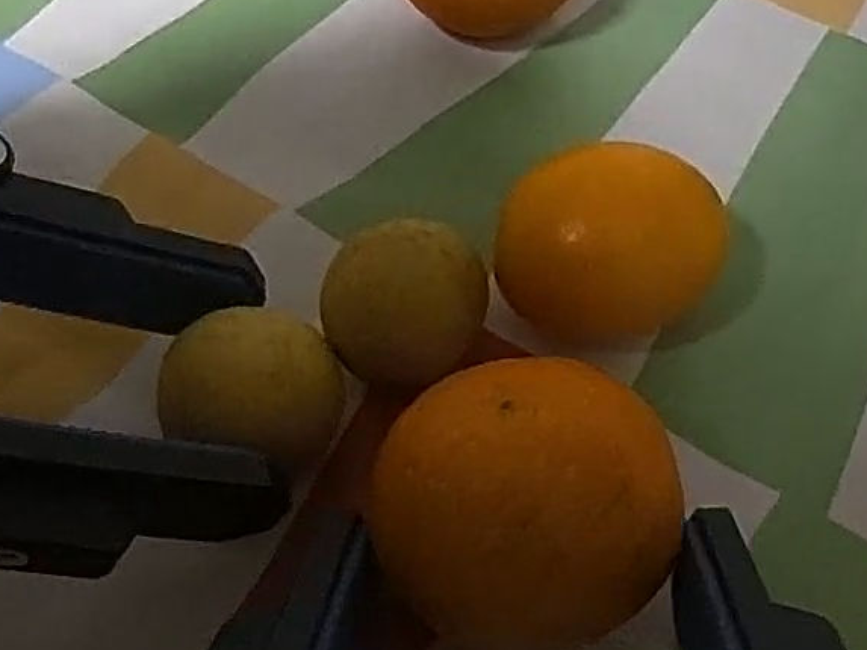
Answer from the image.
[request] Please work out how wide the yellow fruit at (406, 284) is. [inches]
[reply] 1.0 inches
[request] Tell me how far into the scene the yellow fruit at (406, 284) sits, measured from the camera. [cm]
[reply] 13.6 centimetres
